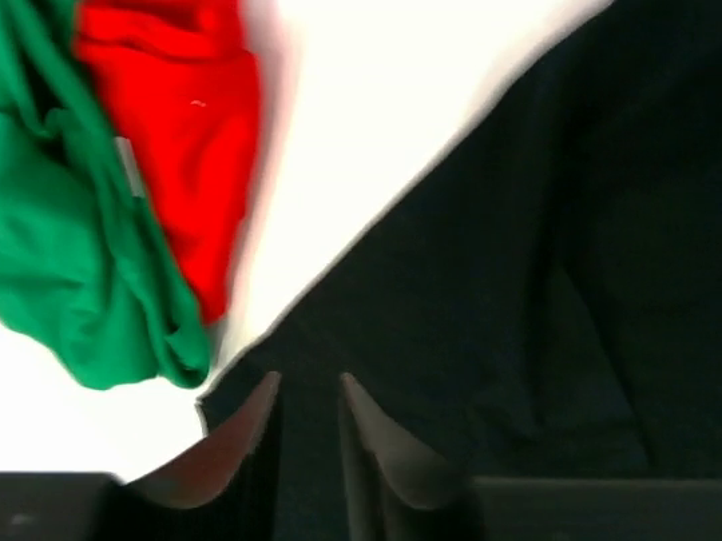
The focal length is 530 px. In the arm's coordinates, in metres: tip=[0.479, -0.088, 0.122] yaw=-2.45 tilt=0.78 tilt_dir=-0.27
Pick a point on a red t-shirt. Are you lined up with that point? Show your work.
Red t-shirt: at (173, 66)
Going straight down, the gripper lands at: (426, 309)
Offset right in the picture: about -0.099 m
Offset up in the picture: about 0.103 m
Picture right, in the arm's axes = (cos(yaw), sin(yaw)) = (cos(-2.45), sin(-2.45)) = (-0.770, -0.638)
Picture up, in the arm's axes = (-sin(yaw), cos(yaw)) = (0.638, -0.770)
Move = offset right * picture right + offset up * picture up = -0.099 * (-0.770, -0.638) + 0.103 * (0.638, -0.770) = (0.142, -0.016) m
New position = tip + move = (0.479, -0.088) + (0.142, -0.016) = (0.621, -0.104) m
Length of the move = sqrt(0.142^2 + (-0.016)^2) = 0.143 m
Lined up (within 0.02 m)? 0.143 >= 0.02, so no
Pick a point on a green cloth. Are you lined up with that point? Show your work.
Green cloth: at (6, 150)
Going straight down, the gripper lands at: (426, 309)
Offset right in the picture: about -0.169 m
Offset up in the picture: about 0.070 m
Picture right, in the arm's axes = (cos(yaw), sin(yaw)) = (cos(-2.45), sin(-2.45)) = (-0.770, -0.638)
Picture up, in the arm's axes = (-sin(yaw), cos(yaw)) = (0.638, -0.770)
Move = offset right * picture right + offset up * picture up = -0.169 * (-0.770, -0.638) + 0.070 * (0.638, -0.770) = (0.175, 0.054) m
New position = tip + move = (0.479, -0.088) + (0.175, 0.054) = (0.654, -0.034) m
Length of the move = sqrt(0.175^2 + 0.054^2) = 0.183 m
Lined up (within 0.02 m)? 0.183 >= 0.02, so no
